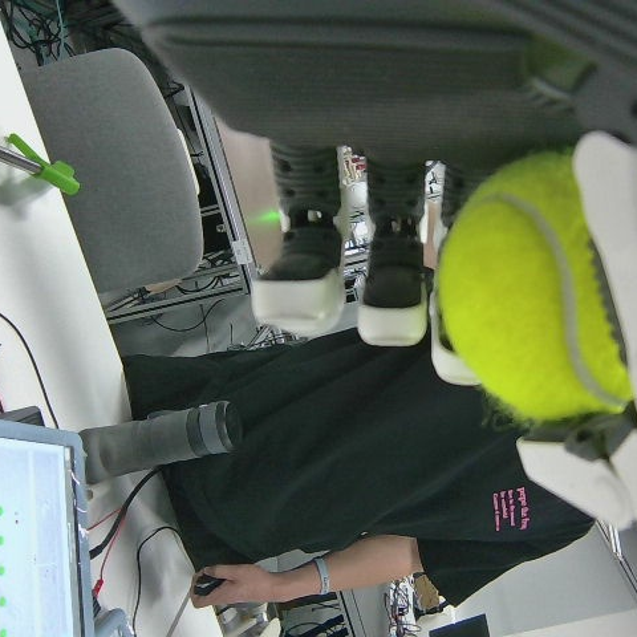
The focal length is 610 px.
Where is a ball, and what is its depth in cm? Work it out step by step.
Position in the image: (522, 295)
Endpoints: (491, 176), (554, 419)
Size in pixels = √((554 − 491)² + (419 − 176)²) = 251 px
Actual size ≈ 6.1 cm
Depth = focal length × actual size ÷ size in pixels = 610 × 6.1 ÷ 251 = 14.8 cm
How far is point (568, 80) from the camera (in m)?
0.08
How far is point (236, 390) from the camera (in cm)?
110.5
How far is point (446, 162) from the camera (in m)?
0.13
